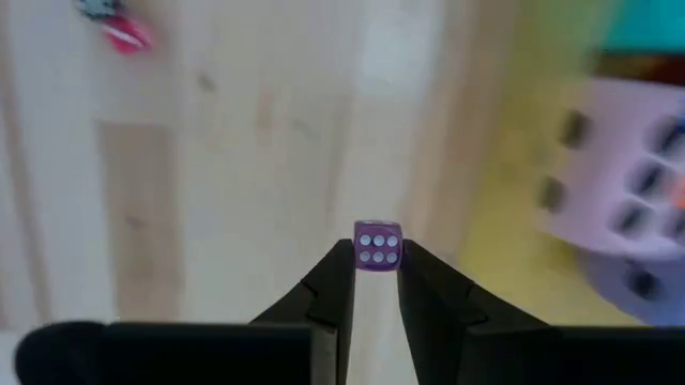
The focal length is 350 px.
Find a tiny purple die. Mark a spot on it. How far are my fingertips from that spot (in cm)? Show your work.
Where the fingertips would meet: pixel (379, 254), depth ~ 10.9 cm
Tiny purple die: pixel (377, 233), depth ~ 10.0 cm
Ahead = object depth - fingertip depth = 10.0 - 10.9 = -0.9 cm
Right of the fingertips ~ -0.2 cm
Down from the fingertips ~ -0.8 cm
Distance = sqrt(ahead**2 + right**2 + down**2) = sqrt((-0.9)**2 + (-0.2)**2 + (-0.8)**2) = 1.2 cm
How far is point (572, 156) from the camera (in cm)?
16.2
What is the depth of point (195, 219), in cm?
21.1
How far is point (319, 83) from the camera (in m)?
0.195
